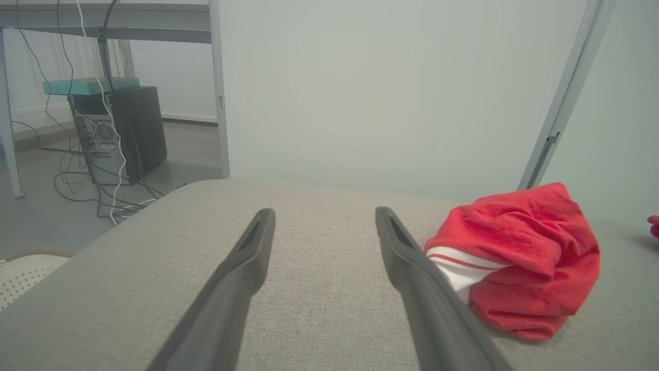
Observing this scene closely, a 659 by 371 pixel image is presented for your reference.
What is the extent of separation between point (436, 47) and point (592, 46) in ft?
1.346

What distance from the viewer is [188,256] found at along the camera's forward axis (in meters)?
0.301

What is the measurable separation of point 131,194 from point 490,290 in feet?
4.896

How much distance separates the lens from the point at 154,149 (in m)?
1.511

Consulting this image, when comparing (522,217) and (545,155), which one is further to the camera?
(545,155)

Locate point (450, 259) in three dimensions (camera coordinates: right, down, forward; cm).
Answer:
(11.5, 5.9, 23.7)

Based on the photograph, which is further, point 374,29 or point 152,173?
point 152,173

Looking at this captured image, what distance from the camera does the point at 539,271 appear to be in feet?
0.632

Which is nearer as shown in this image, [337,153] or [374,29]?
[374,29]

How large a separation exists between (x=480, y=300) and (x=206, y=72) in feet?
9.907

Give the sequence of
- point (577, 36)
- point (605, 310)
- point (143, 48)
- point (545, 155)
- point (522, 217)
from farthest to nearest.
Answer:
point (143, 48), point (545, 155), point (577, 36), point (605, 310), point (522, 217)

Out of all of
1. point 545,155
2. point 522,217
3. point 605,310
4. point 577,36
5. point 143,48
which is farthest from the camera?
point 143,48

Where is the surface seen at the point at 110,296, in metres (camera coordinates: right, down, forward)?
(-0.220, 0.100, 0.246)

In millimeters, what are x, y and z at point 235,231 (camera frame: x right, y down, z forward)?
(-130, 48, 353)

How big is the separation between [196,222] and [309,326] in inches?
9.42

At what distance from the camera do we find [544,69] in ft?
2.129

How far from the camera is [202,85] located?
8.592ft

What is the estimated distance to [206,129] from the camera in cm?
260.8

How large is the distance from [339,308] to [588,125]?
36.25 inches

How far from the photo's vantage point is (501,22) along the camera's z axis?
0.615 metres

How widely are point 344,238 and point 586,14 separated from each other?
84.7 cm

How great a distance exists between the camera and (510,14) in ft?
1.986

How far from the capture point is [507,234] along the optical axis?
225mm
